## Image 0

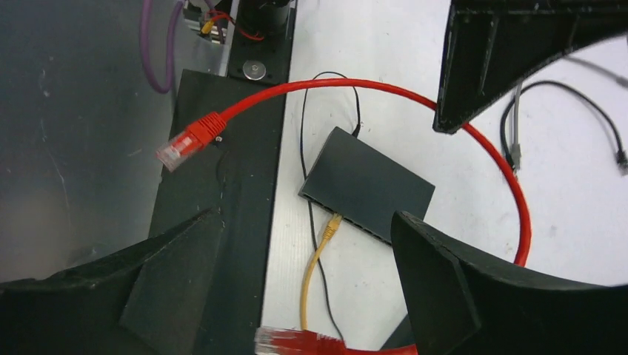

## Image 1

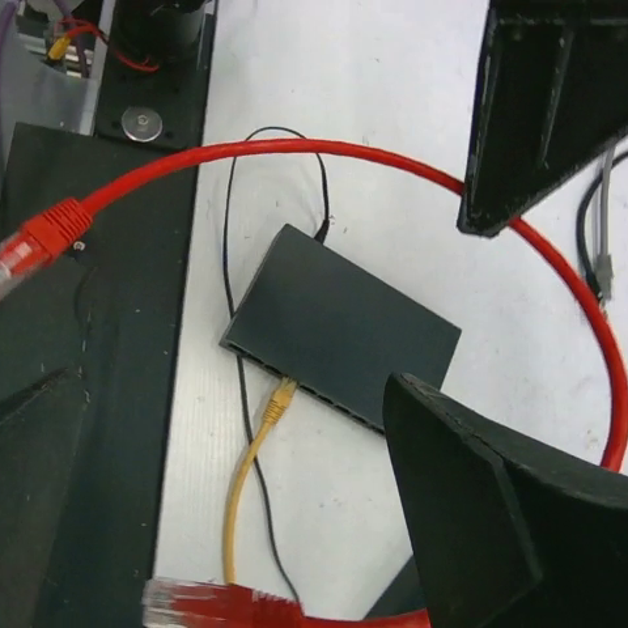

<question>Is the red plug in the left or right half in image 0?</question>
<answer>Left</answer>
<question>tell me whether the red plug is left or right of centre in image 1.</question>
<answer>Left</answer>
